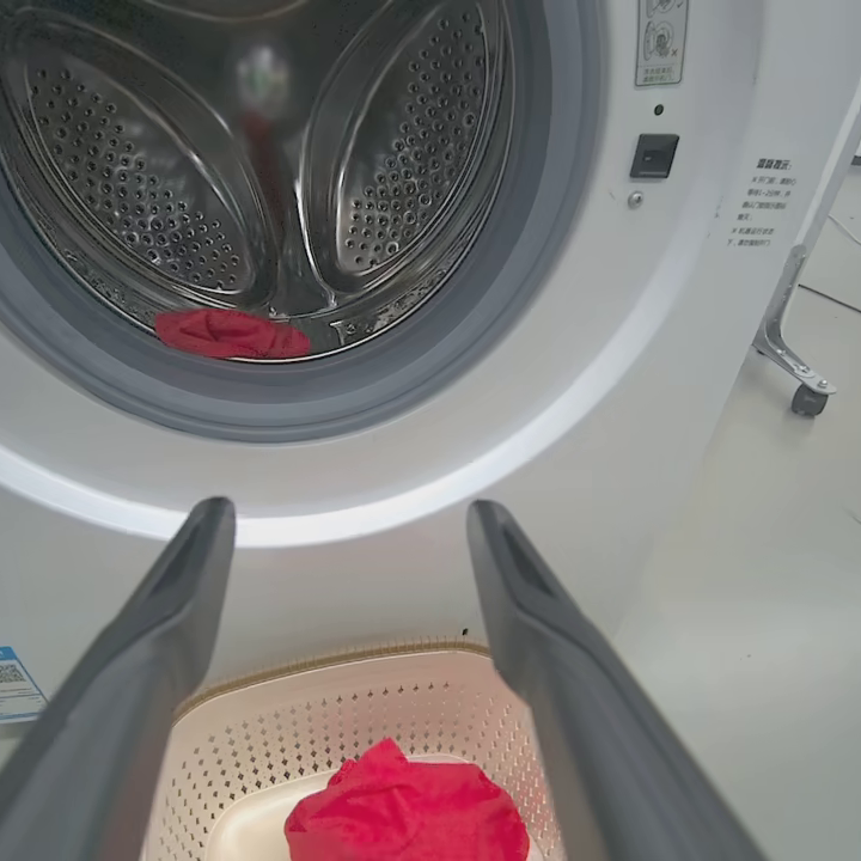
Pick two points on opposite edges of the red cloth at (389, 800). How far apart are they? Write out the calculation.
Physical span ≈ 14.0 cm
Edge pixels: (303, 800), (511, 800)
Apparent span = 511 - 303 = 208 px
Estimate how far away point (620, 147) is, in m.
0.277
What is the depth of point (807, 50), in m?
0.245
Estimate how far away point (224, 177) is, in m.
0.586
